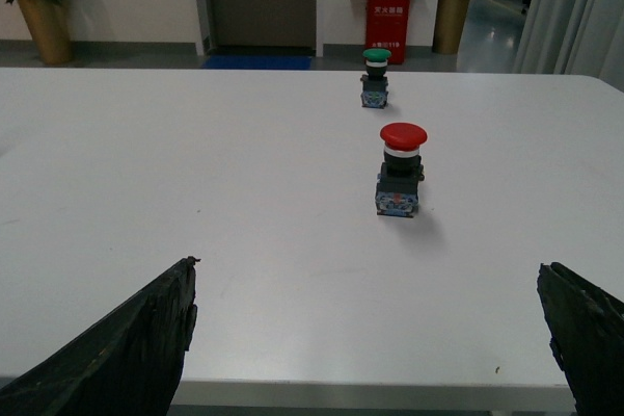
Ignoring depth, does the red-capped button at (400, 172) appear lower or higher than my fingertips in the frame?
higher

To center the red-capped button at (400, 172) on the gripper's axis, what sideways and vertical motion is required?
2.0 in to the right / 3.7 in down

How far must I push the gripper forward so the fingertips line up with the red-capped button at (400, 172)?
8.7 in

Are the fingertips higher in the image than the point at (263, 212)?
no

